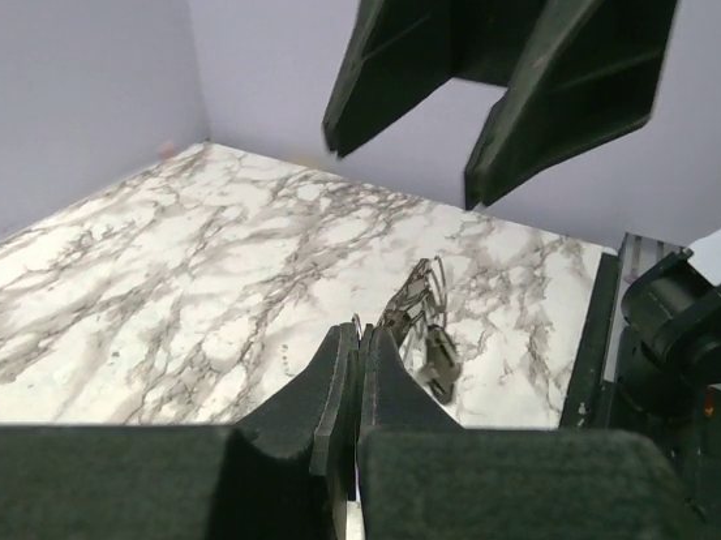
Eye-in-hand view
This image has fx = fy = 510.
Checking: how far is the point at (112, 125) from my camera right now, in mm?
790
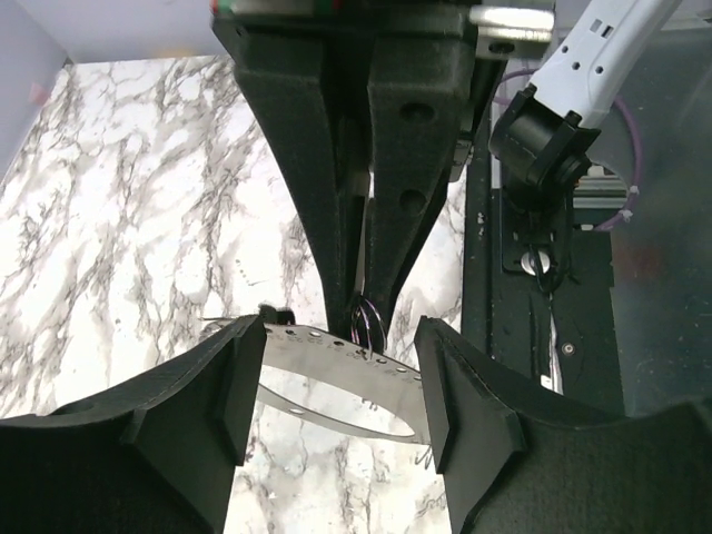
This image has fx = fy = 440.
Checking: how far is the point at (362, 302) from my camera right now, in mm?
161
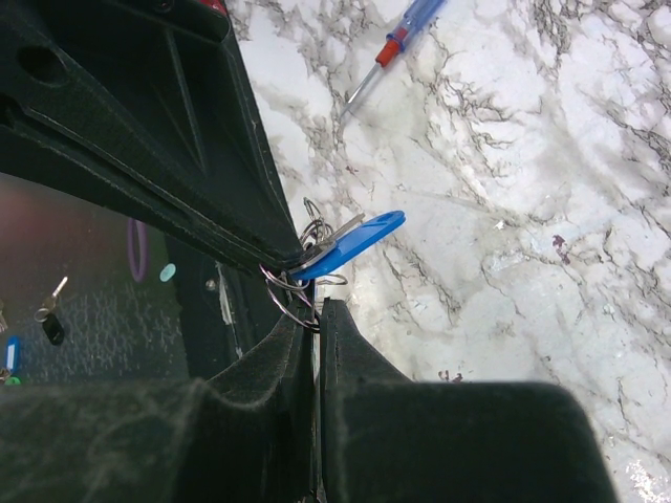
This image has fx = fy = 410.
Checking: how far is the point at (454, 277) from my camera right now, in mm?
346
